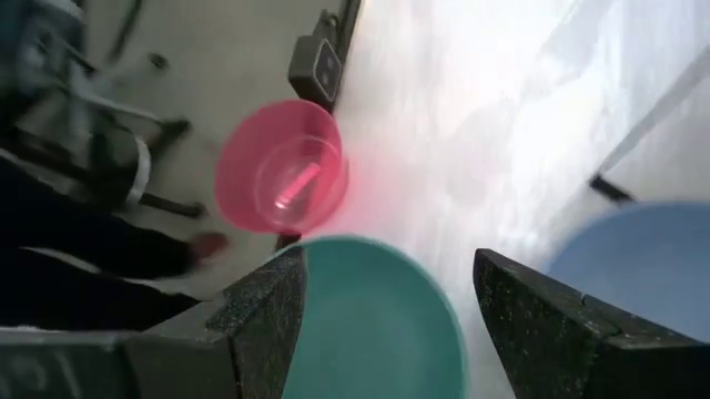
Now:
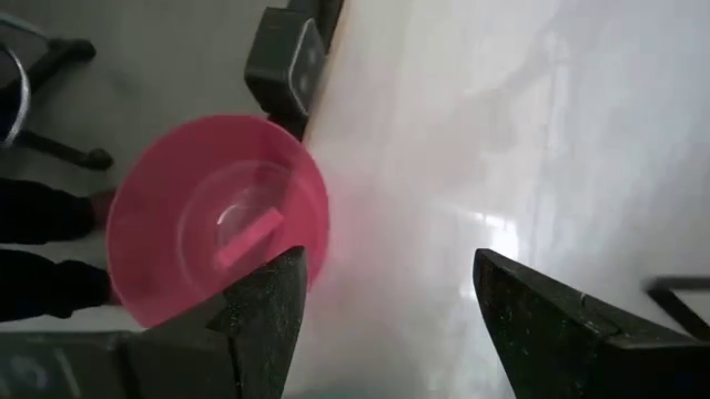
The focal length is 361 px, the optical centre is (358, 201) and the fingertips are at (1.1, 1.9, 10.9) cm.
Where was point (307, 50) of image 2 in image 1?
[326, 58]
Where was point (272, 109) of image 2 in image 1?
[306, 98]
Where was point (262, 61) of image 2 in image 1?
[297, 67]
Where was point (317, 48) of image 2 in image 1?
[334, 57]
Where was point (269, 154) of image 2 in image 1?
[308, 129]
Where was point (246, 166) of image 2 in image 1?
[294, 141]
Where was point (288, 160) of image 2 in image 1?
[323, 130]
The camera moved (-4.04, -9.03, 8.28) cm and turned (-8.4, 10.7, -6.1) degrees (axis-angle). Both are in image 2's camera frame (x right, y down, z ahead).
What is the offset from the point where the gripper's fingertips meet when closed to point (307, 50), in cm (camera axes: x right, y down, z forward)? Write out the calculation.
Match in image 1: (326, 58)
Lens distortion: small
With the camera's turn undone = (326, 58) rotated by (8.4, -10.7, 6.1) degrees = (271, -20)
Shift in y = -20 - 50 = -70 px
Pixels from centre = -20 - 201 = -221 px
Depth = (focal length * move down - pixels from centre * move ahead) / shift = (361 * (-9.03) - (-221) * 8.28) / (-70) = (-3259.83 - (-1829.88)) / (-70) = -1429.95 / (-70) = 20.4 cm
Right of the camera = (x - centre x) * depth / focal length = (307 - 358) * 20.4 / 361 = -2.9 cm
Down from the camera = (y - centre y) * depth / focal length = (50 - 201) * 20.4 / 361 = -8.5 cm
From the fingertips = (right, down, depth) - fingertips = (-2.9, -8.5, 20.4) - (1.1, 1.9, 10.9) = (-4.0, -10.4, 9.5) cm
Between the fingers? no
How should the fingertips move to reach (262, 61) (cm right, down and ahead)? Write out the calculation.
Match in image 1: (297, 67)
Lens distortion: small
With the camera's turn undone = (297, 67) rotated by (8.4, -10.7, 6.1) degrees = (237, -16)
Shift in y = -16 - 61 = -77 px
Pixels from centre = -16 - 201 = -217 px
Depth = (focal length * move down - pixels from centre * move ahead) / shift = (361 * (-9.03) - (-217) * 8.28) / (-77) = (-3259.83 - (-1796.76)) / (-77) = -1463.07 / (-77) = 19.0 cm
Right of the camera = (x - centre x) * depth / focal length = (262 - 358) * 19.0 / 361 = -5.1 cm
Down from the camera = (y - centre y) * depth / focal length = (61 - 201) * 19.0 / 361 = -7.4 cm
From the fingertips = (right, down, depth) - fingertips = (-5.1, -7.4, 19.0) - (1.1, 1.9, 10.9) = (-6.2, -9.3, 8.1) cm
Between the fingers? no
